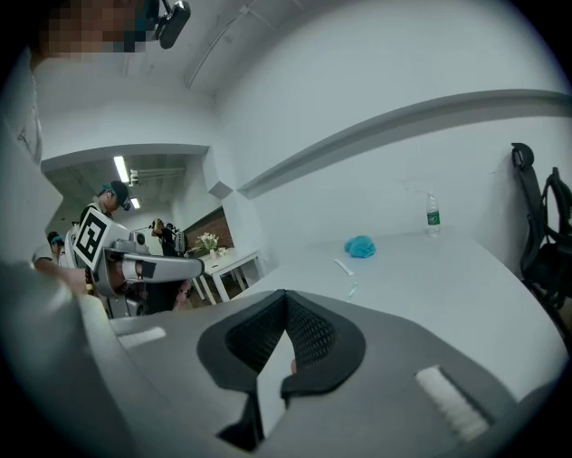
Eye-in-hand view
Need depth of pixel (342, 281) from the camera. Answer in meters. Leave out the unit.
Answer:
0.48
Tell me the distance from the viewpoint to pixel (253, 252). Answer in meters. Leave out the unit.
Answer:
1.38
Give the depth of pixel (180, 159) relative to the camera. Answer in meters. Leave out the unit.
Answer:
2.67
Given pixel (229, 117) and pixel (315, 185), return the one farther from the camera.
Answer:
pixel (229, 117)
